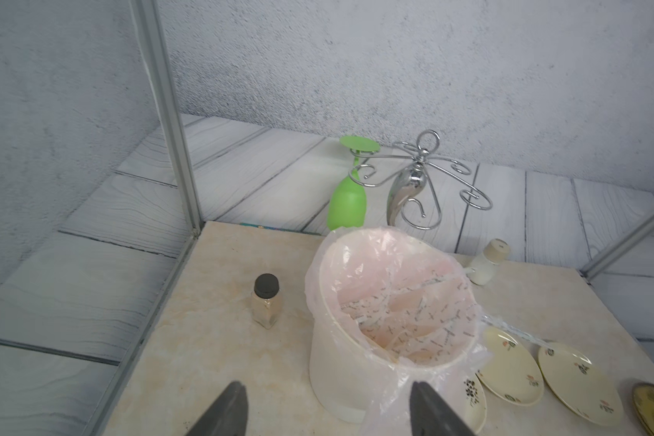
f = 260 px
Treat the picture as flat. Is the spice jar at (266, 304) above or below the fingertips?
above

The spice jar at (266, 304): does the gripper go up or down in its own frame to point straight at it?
down

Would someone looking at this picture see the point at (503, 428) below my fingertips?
yes

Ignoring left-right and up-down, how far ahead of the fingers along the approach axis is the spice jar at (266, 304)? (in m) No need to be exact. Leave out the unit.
0.29

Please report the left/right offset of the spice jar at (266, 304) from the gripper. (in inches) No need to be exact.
left: 4

